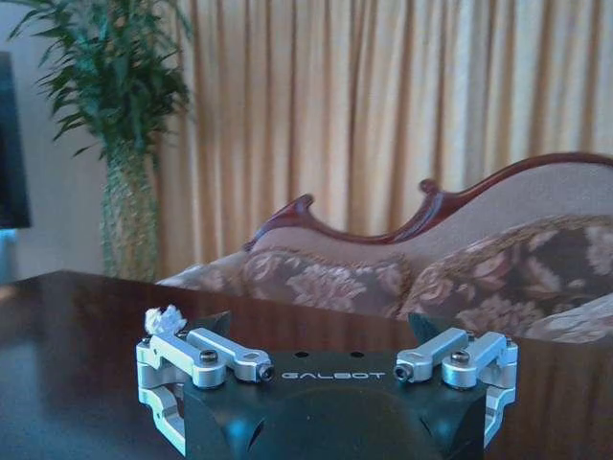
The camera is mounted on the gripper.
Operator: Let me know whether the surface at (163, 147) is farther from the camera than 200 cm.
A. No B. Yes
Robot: B
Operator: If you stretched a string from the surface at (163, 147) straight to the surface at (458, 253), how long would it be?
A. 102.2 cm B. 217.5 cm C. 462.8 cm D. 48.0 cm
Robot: B
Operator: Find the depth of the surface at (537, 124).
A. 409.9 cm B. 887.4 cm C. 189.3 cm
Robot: C
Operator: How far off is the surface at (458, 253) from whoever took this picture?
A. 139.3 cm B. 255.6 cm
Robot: A
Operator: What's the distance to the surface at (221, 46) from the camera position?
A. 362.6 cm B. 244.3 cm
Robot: B
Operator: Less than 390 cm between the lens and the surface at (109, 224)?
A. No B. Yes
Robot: B
